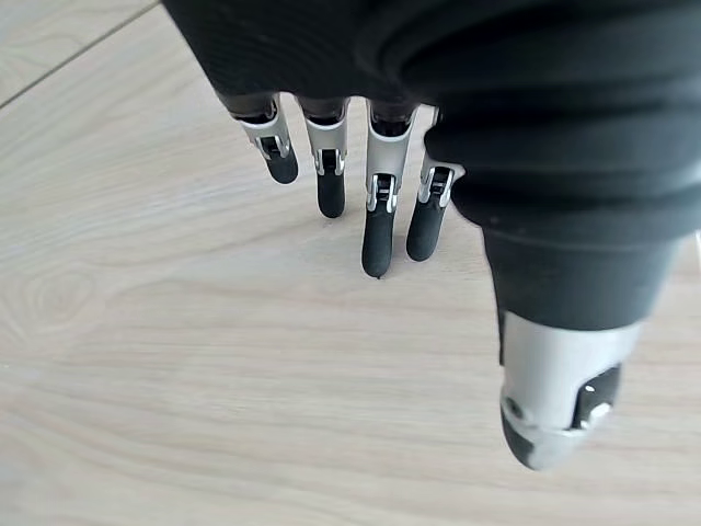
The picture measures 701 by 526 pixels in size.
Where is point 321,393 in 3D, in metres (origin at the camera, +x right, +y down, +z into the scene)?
(-0.026, 0.076, 0.238)

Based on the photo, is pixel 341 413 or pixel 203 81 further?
pixel 203 81

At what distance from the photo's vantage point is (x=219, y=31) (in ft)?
0.220

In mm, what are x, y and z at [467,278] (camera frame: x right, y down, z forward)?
(67, -3, 214)

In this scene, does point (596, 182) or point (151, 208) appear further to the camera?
point (151, 208)

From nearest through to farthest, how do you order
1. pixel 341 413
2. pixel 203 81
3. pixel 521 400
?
1. pixel 521 400
2. pixel 341 413
3. pixel 203 81

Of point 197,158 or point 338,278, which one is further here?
point 197,158

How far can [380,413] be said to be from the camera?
0.224 metres

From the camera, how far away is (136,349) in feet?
0.960

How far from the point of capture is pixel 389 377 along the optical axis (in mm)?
224

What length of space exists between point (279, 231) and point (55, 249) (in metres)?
0.251

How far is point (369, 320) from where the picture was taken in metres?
0.232

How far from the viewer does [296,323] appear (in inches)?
9.80

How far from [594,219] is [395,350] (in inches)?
7.16

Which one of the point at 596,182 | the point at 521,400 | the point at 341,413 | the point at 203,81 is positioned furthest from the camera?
the point at 203,81

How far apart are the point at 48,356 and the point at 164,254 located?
0.160 metres

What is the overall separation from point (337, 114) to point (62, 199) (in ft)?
1.164

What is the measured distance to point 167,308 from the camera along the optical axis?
0.288m

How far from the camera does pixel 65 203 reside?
1.111 ft

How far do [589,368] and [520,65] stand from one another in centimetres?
5.7

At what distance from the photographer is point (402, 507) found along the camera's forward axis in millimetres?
214

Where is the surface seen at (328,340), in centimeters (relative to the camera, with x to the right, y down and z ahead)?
(-2.2, 4.0, 24.0)

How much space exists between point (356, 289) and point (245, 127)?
126 millimetres
